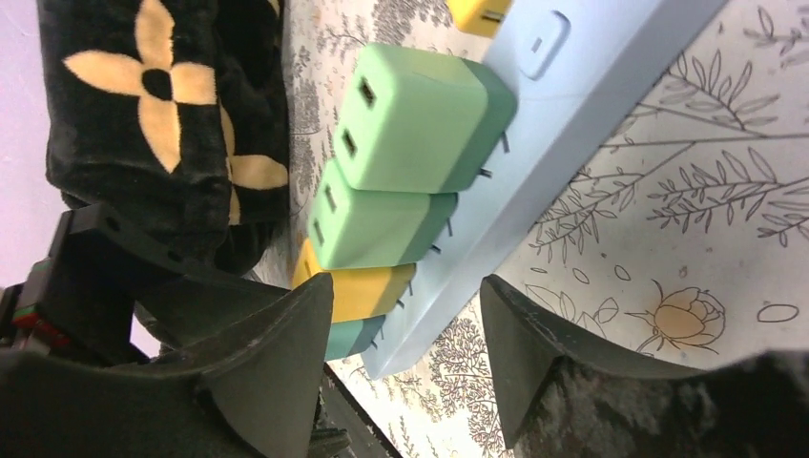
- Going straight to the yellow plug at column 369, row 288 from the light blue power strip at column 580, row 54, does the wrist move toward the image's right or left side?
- left
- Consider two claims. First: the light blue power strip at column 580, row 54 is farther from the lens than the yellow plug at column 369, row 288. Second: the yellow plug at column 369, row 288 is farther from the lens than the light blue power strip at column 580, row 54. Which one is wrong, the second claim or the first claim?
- the first claim
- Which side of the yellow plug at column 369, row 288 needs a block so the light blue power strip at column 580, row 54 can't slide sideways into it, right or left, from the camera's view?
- right
